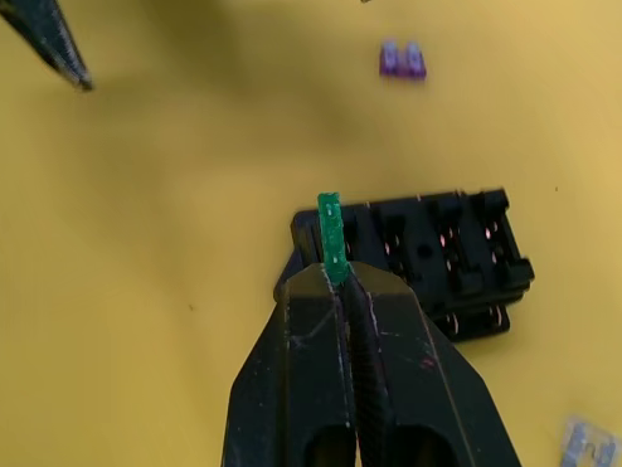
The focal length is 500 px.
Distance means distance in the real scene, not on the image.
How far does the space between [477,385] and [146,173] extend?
0.428 ft

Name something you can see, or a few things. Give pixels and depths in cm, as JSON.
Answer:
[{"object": "grey fuse", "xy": [591, 451], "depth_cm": 15.7}, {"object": "green fuse", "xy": [329, 232], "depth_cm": 10.1}, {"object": "purple fuse", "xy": [402, 61], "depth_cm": 19.7}, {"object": "fuse box", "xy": [431, 261], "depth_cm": 14.4}]

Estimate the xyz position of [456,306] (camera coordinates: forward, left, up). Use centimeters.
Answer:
(14.4, -4.2, -2.1)

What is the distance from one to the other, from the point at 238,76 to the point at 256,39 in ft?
0.062

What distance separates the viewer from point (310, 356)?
66 mm

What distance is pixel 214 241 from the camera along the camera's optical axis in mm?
161

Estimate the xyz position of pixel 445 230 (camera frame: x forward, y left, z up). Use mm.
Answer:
(150, -41, 1)

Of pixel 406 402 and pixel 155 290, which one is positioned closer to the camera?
pixel 406 402

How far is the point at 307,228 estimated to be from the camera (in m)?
0.153

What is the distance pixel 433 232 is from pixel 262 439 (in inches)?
4.01

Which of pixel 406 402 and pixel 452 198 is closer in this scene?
pixel 406 402

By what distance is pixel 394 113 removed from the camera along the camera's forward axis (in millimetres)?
192

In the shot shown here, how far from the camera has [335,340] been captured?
6.8 centimetres

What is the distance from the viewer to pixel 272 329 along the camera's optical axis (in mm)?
73

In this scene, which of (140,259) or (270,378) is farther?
(140,259)

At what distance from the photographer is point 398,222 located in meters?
0.146

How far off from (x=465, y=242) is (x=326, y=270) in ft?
0.234

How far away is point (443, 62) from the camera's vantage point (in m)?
0.204
